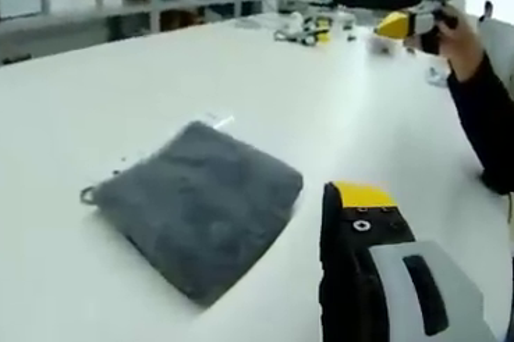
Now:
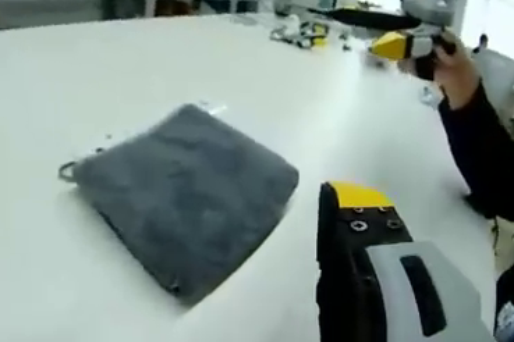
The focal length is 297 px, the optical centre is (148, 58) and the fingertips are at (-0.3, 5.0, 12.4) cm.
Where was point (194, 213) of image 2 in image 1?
[202, 225]
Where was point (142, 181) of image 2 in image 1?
[155, 199]
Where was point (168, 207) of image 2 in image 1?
[179, 221]
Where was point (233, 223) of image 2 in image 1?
[238, 230]
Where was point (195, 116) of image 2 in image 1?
[202, 132]
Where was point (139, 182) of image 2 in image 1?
[152, 201]
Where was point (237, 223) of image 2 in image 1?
[243, 230]
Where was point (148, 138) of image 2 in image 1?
[158, 159]
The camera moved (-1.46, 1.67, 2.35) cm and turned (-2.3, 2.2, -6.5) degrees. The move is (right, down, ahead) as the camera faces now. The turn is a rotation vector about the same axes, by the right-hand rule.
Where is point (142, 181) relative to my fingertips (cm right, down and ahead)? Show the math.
In image 1: (155, 199)
Lens distortion: too large to triangulate
Estimated depth ≈ 26.7 cm
Right of the camera ≈ -0.6 cm
Down from the camera ≈ 11.8 cm
Offset = (right, down, depth) - fingertips = (-0.6, 11.8, 26.7) - (-0.3, 5.0, 12.4) = (-0.3, 6.8, 14.3) cm
Between the fingers? no
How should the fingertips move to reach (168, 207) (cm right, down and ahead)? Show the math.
In image 1: (179, 221)
Lens distortion: too large to triangulate
Estimated depth ≈ 23.4 cm
Right of the camera ≈ 1.8 cm
Down from the camera ≈ 13.0 cm
Offset = (right, down, depth) - fingertips = (1.8, 13.0, 23.4) - (-0.3, 5.0, 12.4) = (2.1, 8.0, 11.0) cm
Between the fingers? no
